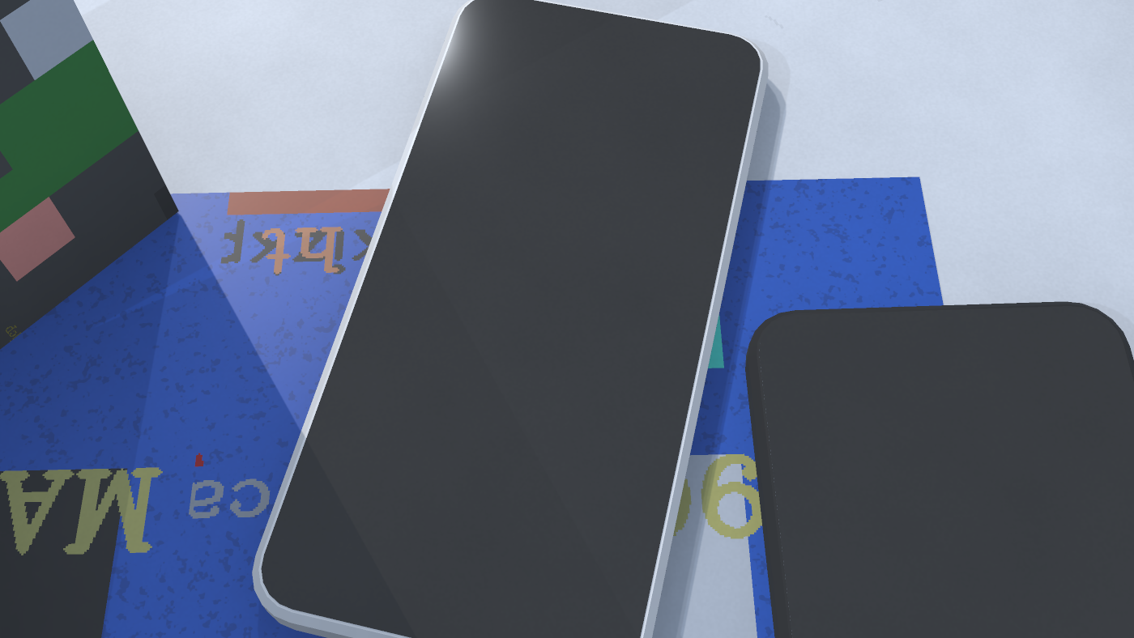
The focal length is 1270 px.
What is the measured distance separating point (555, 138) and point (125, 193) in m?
0.09

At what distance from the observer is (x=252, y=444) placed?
24.9cm

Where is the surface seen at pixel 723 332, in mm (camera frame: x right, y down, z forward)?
(32, 3, 260)

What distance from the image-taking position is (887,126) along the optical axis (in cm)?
28.4

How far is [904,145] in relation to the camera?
0.28 m

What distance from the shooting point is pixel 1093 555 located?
0.748 feet

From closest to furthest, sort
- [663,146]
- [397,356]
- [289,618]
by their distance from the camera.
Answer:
[289,618] → [397,356] → [663,146]

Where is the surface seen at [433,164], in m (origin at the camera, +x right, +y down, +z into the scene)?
(-0.028, -0.033, 0.270)

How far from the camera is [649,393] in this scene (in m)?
0.24

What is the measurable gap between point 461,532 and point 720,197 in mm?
89

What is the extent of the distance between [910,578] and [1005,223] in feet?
0.28

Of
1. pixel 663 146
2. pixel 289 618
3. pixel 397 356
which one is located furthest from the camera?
pixel 663 146

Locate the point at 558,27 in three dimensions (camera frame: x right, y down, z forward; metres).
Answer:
(-0.002, -0.066, 0.288)

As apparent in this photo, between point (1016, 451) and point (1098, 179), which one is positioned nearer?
point (1016, 451)

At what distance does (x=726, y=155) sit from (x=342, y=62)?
93 mm

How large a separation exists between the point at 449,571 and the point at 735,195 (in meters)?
0.10

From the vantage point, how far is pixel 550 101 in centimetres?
27.8

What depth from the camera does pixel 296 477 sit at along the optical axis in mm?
236

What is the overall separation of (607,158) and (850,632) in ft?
0.36

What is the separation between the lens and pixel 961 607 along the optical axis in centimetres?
22.4

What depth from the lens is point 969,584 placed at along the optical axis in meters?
0.23
